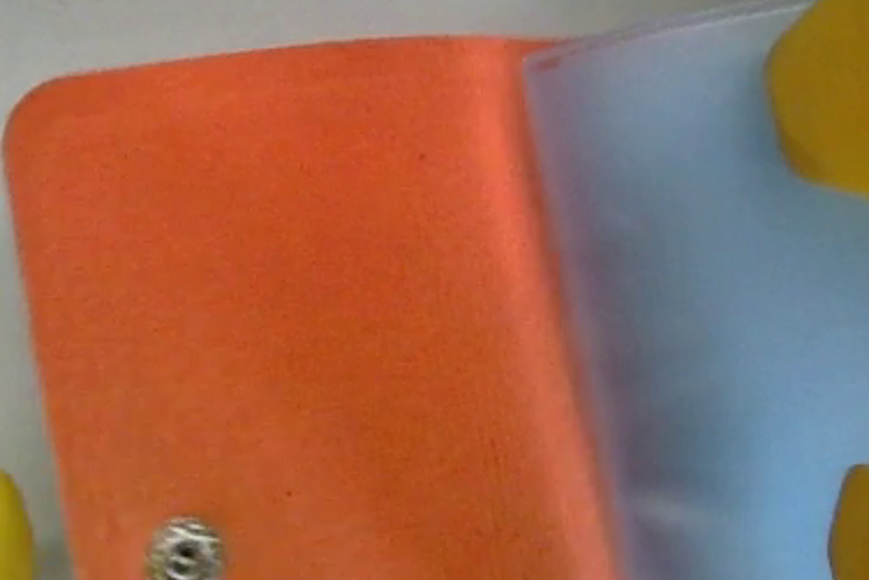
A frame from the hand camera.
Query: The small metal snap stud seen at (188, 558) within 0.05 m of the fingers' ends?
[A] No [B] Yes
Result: B
